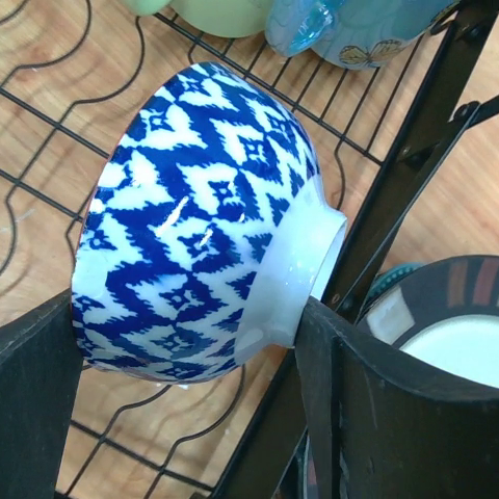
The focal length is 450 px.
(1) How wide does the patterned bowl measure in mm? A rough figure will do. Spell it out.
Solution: sixty-five millimetres
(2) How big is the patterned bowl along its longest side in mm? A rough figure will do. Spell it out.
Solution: ninety-one millimetres
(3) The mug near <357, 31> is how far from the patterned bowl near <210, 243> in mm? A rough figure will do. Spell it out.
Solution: one hundred ninety-eight millimetres
